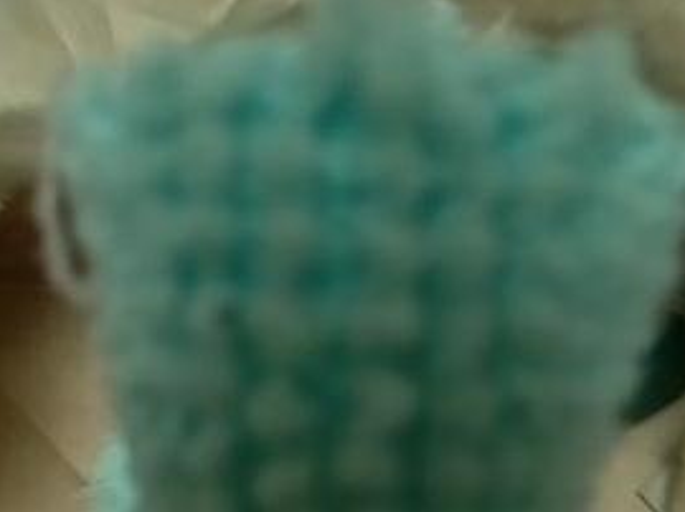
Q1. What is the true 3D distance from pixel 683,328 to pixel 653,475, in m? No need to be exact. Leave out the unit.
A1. 0.04

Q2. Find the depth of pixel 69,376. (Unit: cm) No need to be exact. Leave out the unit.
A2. 20

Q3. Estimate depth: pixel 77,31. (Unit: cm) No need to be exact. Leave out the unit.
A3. 13

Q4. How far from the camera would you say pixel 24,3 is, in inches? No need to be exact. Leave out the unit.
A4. 5

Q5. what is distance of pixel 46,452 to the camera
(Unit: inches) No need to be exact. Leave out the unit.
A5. 8

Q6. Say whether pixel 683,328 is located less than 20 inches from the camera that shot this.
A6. Yep.

